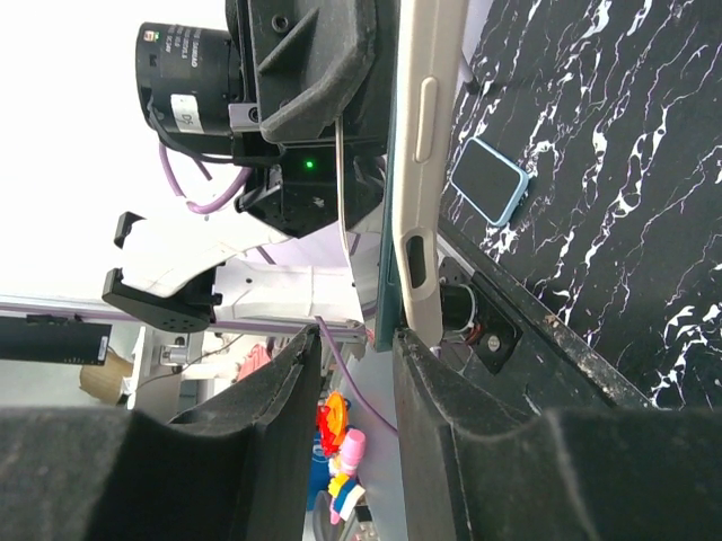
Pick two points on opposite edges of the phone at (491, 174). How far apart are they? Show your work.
Physical size ≈ 7.9 cm
Edge pixels: (471, 204), (504, 157)
Apparent size = √((504 - 471)² + (204 - 157)²) = 57 px
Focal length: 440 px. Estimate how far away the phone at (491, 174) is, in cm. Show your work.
Depth = focal length · physical size / apparent size = 440 · 7.9 / 57 = 61.0 cm
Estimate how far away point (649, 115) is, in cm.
40.1
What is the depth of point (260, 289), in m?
0.497
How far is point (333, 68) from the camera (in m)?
0.106
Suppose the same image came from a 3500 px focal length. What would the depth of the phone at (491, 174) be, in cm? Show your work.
Depth = focal length · physical size / apparent size = 3500 · 7.9 / 57 = 485.1 cm
